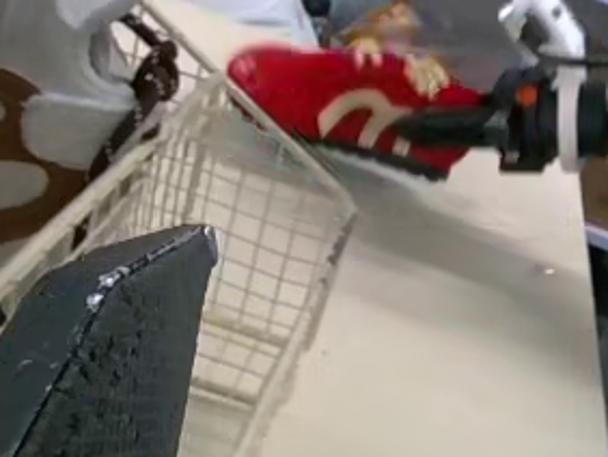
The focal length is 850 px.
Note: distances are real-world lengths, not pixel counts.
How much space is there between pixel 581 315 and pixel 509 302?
0.161ft

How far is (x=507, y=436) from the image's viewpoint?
415 mm

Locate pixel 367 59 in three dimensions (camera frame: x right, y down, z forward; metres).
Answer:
(0.042, -0.109, 0.547)

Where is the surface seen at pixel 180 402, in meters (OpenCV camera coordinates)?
(-0.013, 0.019, 0.095)

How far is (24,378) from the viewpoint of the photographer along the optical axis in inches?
2.74

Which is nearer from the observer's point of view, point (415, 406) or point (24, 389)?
point (24, 389)

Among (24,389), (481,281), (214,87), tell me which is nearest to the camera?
(24,389)

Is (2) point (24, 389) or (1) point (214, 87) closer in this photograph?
(2) point (24, 389)

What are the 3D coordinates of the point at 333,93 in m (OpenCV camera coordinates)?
(0.020, -0.087, 0.549)

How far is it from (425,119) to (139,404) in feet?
1.560

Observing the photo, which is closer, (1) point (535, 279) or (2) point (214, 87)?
(2) point (214, 87)

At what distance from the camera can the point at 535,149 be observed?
51.8cm

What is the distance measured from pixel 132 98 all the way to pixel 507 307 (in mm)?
313

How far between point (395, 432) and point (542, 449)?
7.7 centimetres

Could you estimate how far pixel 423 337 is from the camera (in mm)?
463

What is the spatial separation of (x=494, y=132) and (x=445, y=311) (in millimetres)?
119

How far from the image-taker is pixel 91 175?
258 mm

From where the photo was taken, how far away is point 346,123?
1.811ft

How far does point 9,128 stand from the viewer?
250 mm

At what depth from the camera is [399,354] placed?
1.464ft

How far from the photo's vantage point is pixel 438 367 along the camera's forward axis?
1.463 ft

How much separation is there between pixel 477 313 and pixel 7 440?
0.447 meters

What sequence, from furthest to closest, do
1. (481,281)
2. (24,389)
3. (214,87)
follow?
1. (481,281)
2. (214,87)
3. (24,389)
